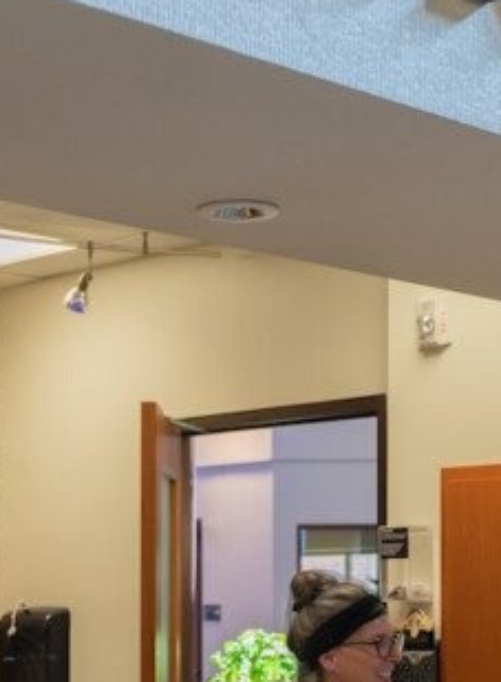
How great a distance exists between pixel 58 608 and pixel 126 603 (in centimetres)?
45

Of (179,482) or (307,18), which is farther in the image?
(179,482)

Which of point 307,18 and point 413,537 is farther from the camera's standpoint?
point 413,537

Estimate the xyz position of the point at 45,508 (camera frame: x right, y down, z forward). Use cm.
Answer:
(-92, 75, 779)

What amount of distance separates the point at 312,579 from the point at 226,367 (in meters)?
3.19

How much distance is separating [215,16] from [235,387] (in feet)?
15.5

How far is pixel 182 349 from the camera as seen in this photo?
23.7 feet

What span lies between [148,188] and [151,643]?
2311 mm

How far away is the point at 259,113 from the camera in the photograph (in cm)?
266

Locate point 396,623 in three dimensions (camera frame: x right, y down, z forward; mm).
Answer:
(487, 946, 5816)

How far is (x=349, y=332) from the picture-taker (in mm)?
6527

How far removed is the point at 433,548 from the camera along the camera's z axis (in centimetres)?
578

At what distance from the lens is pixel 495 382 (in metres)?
5.62

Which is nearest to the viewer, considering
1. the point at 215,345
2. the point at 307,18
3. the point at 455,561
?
the point at 307,18

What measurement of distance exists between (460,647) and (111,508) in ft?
7.40

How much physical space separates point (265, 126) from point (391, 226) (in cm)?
83

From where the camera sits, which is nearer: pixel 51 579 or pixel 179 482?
pixel 179 482

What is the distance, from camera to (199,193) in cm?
322

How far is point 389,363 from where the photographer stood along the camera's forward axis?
5980 mm

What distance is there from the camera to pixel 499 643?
216 inches

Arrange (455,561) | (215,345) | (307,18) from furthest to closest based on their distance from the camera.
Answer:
(215,345) → (455,561) → (307,18)

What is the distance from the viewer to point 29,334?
314 inches

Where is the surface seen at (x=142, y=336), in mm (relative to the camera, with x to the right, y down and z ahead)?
(-461, -18, 7409)
